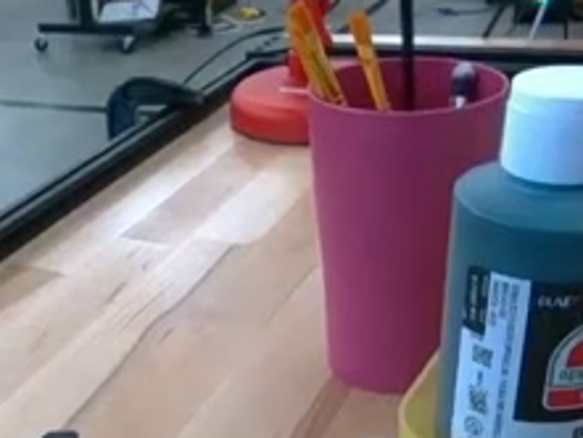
how far away is the point at (383, 296) from the camera in this shot
In mm, please. Just the number.
359
Which of the two, the point at (296, 238) or the point at (547, 304), is further from the camera?
point at (296, 238)
I'd like to know the distance between the point at (61, 302) and the point at (299, 331). In mm, please. Just the number.
130
